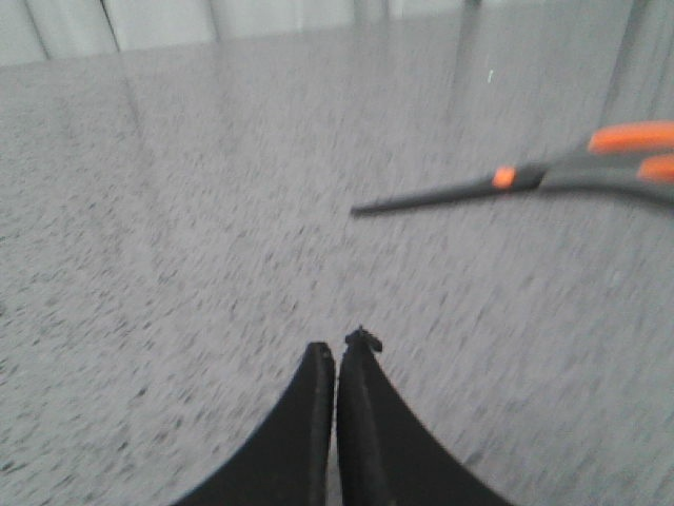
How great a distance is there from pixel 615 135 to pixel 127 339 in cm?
27.8

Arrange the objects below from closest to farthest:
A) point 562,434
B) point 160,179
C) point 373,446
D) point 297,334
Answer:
point 373,446
point 562,434
point 297,334
point 160,179

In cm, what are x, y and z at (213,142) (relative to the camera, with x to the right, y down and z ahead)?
(-8.2, -5.9, 34.5)

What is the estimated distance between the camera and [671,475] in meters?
0.140

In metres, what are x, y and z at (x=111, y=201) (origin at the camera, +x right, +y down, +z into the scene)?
(-0.123, -0.016, 0.284)

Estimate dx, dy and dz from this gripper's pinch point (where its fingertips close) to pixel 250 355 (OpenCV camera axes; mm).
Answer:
(-31, 11, 67)

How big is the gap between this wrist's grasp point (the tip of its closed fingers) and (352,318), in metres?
0.080

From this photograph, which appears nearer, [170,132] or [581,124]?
[581,124]

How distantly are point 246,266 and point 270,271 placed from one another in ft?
0.039

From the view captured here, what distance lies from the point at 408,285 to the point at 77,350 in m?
0.126

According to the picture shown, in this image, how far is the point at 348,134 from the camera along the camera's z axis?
343mm

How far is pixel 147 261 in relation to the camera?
0.768ft

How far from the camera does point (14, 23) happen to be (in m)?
0.515

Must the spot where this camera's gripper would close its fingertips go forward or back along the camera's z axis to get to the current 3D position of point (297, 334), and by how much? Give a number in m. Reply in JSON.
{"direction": "forward", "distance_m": 0.074}

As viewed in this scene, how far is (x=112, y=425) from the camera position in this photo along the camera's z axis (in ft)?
0.533

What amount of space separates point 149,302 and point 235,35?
1.459 feet

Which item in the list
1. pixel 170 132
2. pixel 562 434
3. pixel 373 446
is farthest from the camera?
pixel 170 132

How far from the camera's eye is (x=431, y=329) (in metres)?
0.189

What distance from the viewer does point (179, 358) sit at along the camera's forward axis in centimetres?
18.4

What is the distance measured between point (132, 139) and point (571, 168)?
27.8cm

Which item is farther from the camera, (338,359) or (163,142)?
(163,142)

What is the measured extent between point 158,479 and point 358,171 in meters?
0.194

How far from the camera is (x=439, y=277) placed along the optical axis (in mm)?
213

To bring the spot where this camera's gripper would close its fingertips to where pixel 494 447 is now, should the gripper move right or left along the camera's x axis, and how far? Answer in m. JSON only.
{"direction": "right", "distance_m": 0.045}

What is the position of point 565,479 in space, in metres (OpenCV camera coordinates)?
(0.061, 0.067, 0.142)

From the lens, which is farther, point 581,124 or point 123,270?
point 581,124

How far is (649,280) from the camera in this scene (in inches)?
8.09
